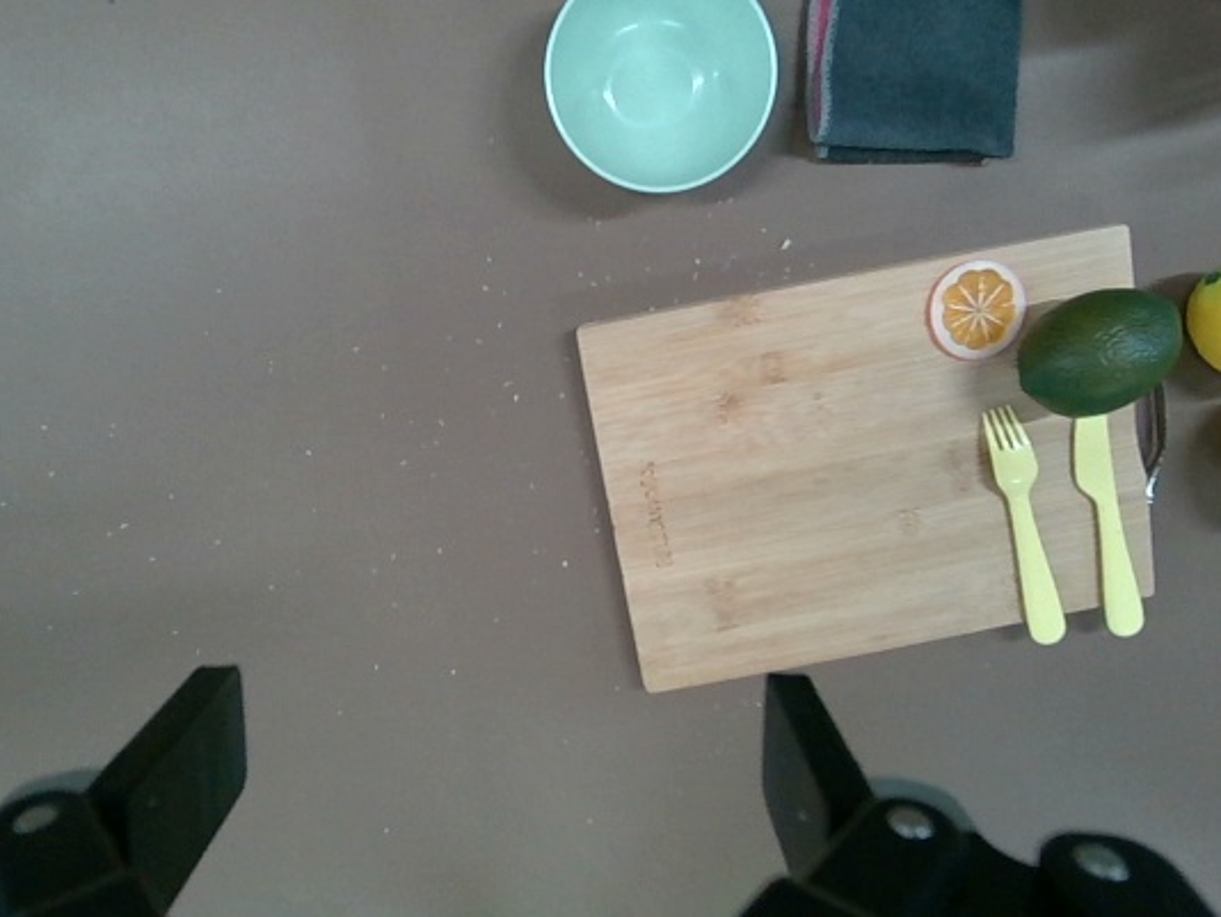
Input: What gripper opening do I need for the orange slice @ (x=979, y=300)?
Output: around 2.2 inches
